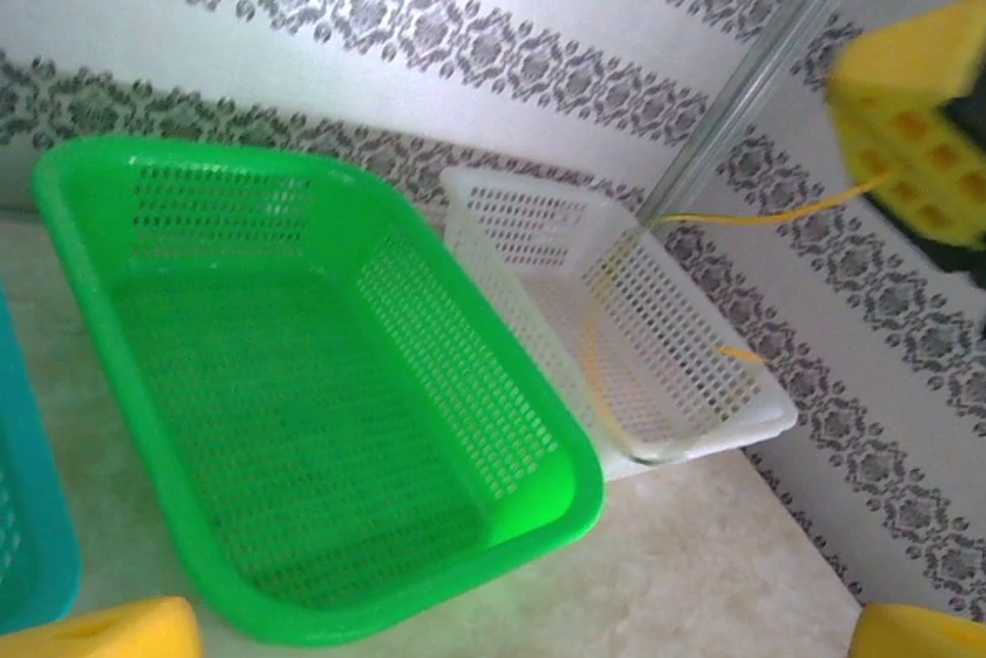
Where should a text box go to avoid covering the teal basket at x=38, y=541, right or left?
right

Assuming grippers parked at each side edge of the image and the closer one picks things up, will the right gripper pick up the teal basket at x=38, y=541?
no

